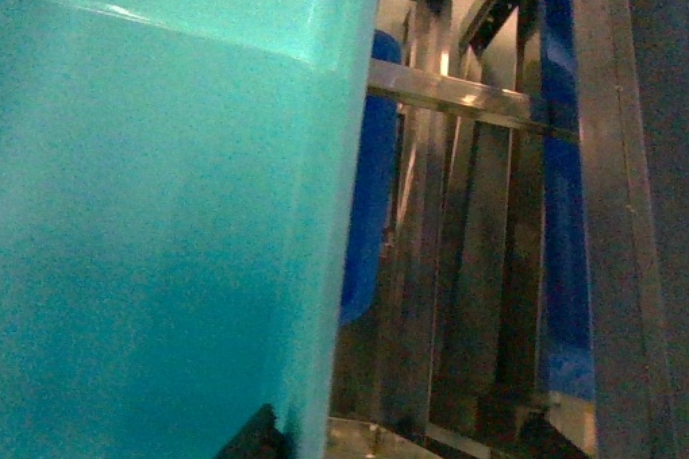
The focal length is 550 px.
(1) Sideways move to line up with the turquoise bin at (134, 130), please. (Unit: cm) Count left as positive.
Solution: 8.4
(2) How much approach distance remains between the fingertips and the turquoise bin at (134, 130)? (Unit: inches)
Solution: 4.3
